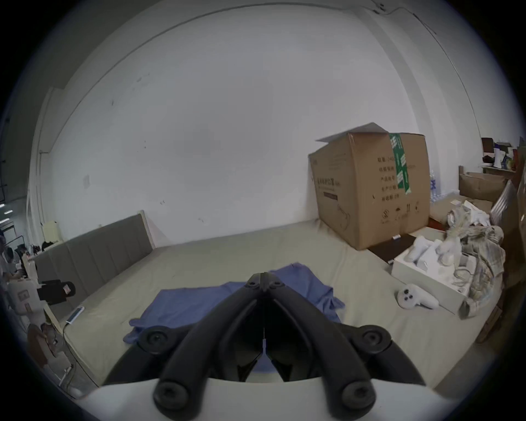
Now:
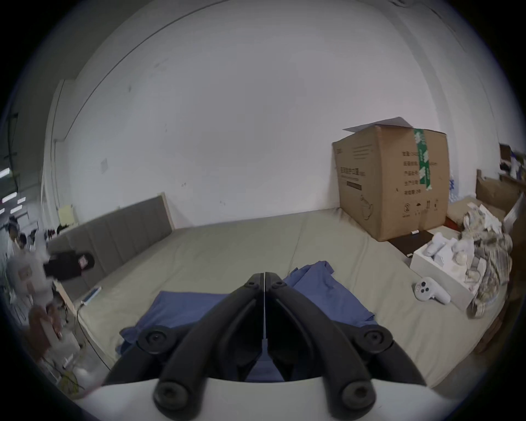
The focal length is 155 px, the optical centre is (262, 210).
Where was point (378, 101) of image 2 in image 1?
[354, 109]
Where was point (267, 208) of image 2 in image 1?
[246, 223]
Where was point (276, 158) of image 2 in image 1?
[253, 172]
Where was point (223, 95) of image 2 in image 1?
[199, 110]
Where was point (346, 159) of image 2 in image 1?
[322, 170]
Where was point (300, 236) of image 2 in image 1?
[278, 250]
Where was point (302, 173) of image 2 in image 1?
[279, 186]
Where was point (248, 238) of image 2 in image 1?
[226, 255]
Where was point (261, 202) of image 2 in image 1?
[239, 218]
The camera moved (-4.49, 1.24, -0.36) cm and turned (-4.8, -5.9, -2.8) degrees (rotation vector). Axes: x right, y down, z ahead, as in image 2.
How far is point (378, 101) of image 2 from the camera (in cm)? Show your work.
Same point in image 1: (354, 109)
Lens distortion: too large to triangulate
Depth ~ 82.4 cm
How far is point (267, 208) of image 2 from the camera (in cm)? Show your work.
Same point in image 1: (246, 223)
Lens distortion: small
Without the rotation = (246, 223) rotated by (4.8, 5.9, 2.8) degrees = (262, 210)
Shift in x = 262 - 267 = -5 px, too small to triangulate
Depth ~ 120.9 cm
